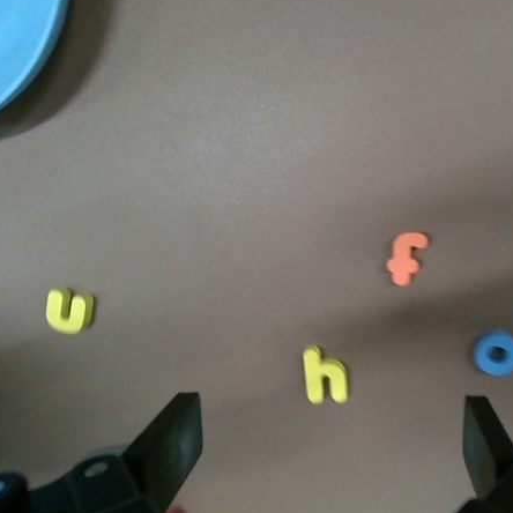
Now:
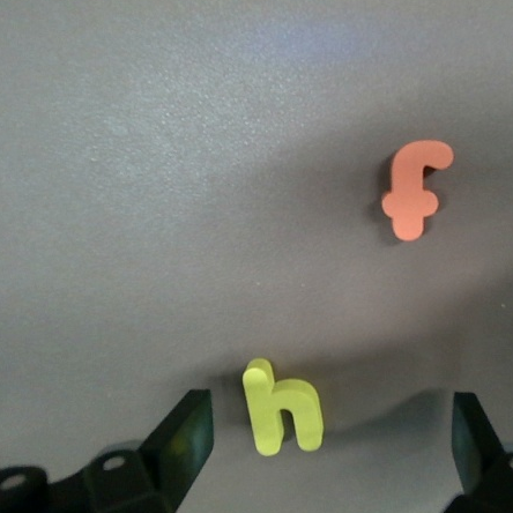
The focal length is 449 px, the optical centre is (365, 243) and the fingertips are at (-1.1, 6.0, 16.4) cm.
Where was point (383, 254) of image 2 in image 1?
[387, 291]
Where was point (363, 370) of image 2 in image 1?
[373, 356]
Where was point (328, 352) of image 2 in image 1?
[353, 344]
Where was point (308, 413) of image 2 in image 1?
[339, 380]
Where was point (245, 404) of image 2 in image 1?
[303, 371]
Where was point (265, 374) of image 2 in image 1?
[315, 354]
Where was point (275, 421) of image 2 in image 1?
[320, 382]
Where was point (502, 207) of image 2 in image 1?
[454, 268]
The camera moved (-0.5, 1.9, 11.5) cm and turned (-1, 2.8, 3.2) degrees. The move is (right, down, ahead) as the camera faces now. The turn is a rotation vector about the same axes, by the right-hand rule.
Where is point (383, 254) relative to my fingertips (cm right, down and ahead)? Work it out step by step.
Same point in image 1: (387, 291)
Lens distortion: small
With the camera's turn undone = (387, 291) rotated by (1, -2.8, -3.2) degrees = (367, 282)
Shift in y = 282 - 254 = 28 px
Pixels from centre = 282 - 243 = 39 px
Depth = (focal length * move down - pixels from centre * move ahead) / shift = (449 * 1.9 - 39 * 11.5) / 28 = (853.1 - 448.5) / 28 = 404.6 / 28 = 14.5 cm
Right of the camera = (x - centre x) * depth / focal length = (383 - 365) * 14.5 / 449 = 0.6 cm
Down from the camera = (y - centre y) * depth / focal length = (254 - 243) * 14.5 / 449 = 0.4 cm
Offset = (right, down, depth) - fingertips = (0.6, 0.4, 14.5) - (-1.1, 6.0, 16.4) = (1.7, -5.6, -1.9) cm
Between the fingers? no
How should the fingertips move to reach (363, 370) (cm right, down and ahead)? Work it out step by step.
Same point in image 1: (373, 356)
Lens distortion: small
With the camera's turn undone = (373, 356) rotated by (1, -2.8, -3.2) degrees = (357, 348)
Shift in y = 348 - 370 = -22 px
Pixels from centre = 348 - 243 = 105 px
Depth = (focal length * move down - pixels from centre * move ahead) / shift = (449 * 1.9 - 105 * 11.5) / (-22) = (853.1 - 1207.5) / (-22) = -354.4 / (-22) = 16.1 cm
Right of the camera = (x - centre x) * depth / focal length = (363 - 365) * 16.1 / 449 = -0.1 cm
Down from the camera = (y - centre y) * depth / focal length = (370 - 243) * 16.1 / 449 = 4.6 cm
Offset = (right, down, depth) - fingertips = (-0.1, 4.6, 16.1) - (-1.1, 6.0, 16.4) = (1.0, -1.4, -0.3) cm
Between the fingers? maybe
